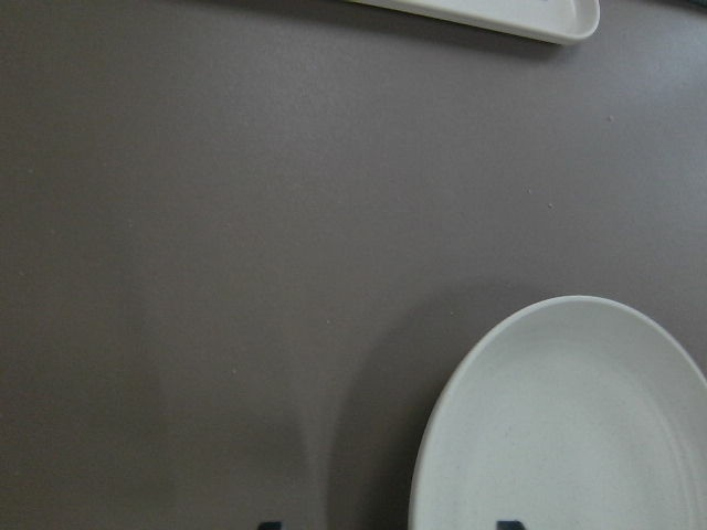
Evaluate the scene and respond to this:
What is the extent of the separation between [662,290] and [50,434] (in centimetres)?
31.7

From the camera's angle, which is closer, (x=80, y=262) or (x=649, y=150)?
(x=80, y=262)

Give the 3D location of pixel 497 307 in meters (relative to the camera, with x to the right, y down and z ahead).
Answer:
(0.072, 0.020, 0.256)

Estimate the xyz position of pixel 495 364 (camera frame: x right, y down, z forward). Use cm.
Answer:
(6.3, 4.4, 23.1)

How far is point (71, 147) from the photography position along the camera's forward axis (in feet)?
0.647

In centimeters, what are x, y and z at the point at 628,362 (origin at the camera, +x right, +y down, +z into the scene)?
(13.9, 4.8, 26.1)

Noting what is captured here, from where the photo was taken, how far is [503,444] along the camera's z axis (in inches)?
9.13

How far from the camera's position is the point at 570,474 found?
24.4 cm

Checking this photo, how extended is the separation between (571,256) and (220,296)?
19.1 cm

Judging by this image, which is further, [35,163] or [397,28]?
[397,28]

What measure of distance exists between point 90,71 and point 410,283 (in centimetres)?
16.2

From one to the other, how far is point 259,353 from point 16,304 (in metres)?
0.087

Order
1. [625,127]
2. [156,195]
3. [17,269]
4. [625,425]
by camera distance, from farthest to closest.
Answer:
[625,127], [625,425], [156,195], [17,269]

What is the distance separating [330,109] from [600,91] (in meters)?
0.189

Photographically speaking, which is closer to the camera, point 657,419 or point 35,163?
point 35,163

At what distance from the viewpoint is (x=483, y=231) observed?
26.4 cm

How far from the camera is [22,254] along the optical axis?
0.183 m

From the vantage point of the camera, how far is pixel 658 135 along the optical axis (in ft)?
1.109

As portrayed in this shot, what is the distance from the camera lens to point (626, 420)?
262mm

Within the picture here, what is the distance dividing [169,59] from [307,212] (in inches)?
3.47

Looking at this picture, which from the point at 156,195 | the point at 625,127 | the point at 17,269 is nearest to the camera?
the point at 17,269

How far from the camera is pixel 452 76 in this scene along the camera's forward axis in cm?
28.0

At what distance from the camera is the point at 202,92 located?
8.77 inches
